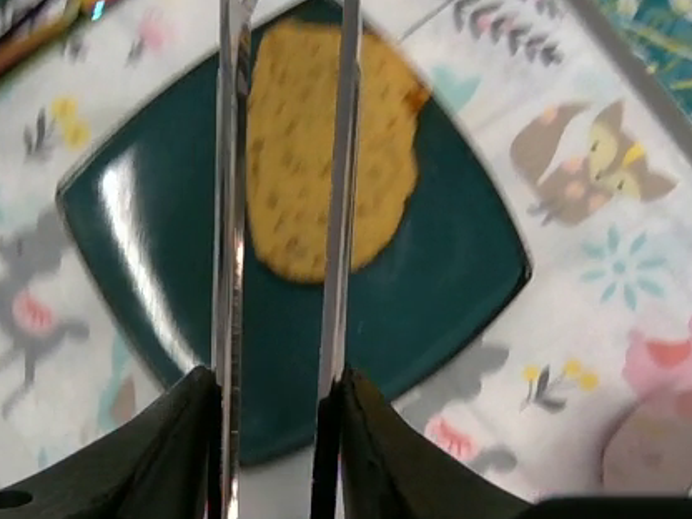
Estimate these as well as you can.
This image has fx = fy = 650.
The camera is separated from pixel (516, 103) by 13 in.
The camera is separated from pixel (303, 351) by 12 in.
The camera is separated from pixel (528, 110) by 13 in.
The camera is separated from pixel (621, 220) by 12 in.
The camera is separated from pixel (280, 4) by 13 in.
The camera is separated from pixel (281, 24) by 12 in.
